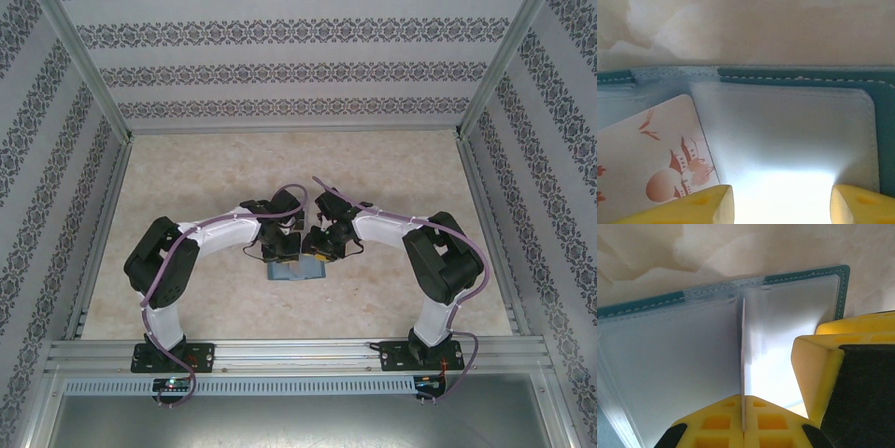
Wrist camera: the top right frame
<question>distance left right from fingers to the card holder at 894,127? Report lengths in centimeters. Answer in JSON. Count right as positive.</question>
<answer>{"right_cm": 2.8}</answer>
